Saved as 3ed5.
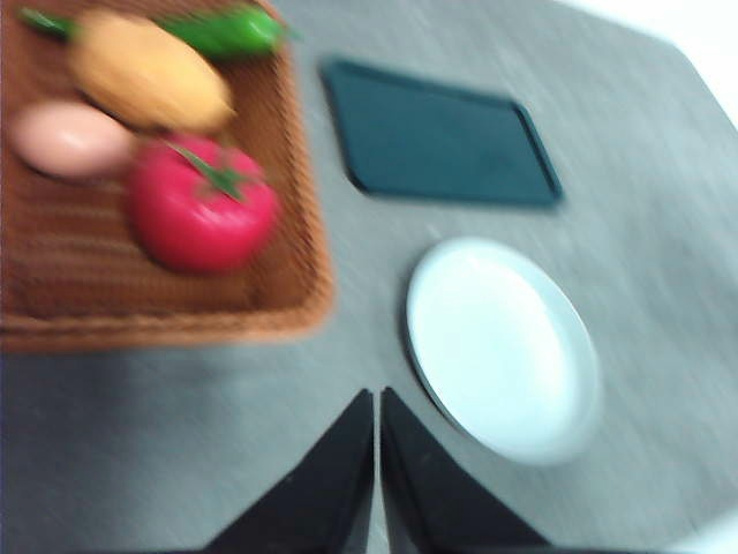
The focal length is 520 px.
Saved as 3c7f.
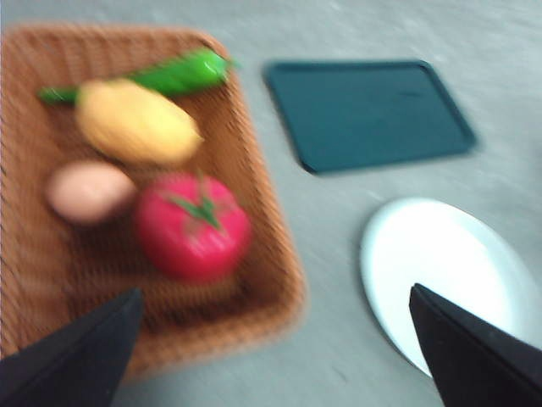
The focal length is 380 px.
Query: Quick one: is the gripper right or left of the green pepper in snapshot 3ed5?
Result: right
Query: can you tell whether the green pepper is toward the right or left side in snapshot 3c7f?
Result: left
